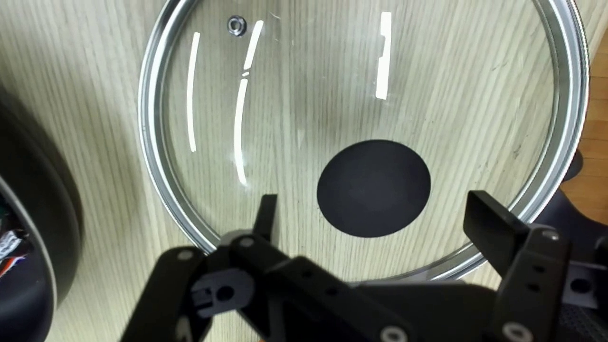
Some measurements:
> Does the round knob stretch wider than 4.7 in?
nope
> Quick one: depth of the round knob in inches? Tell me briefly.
6.8 in or so.
